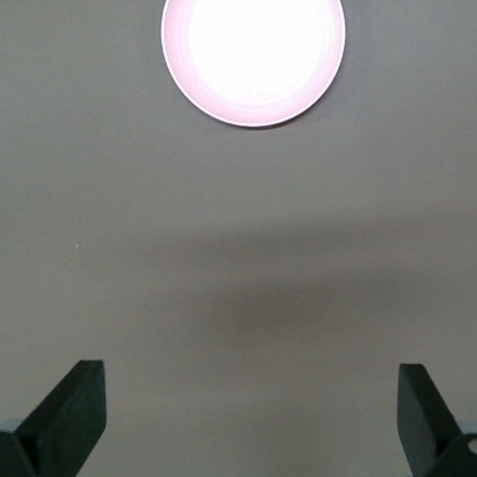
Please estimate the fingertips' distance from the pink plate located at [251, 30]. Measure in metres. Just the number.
0.444

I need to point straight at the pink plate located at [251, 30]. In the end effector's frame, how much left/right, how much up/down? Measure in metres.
left 0.026 and up 0.198

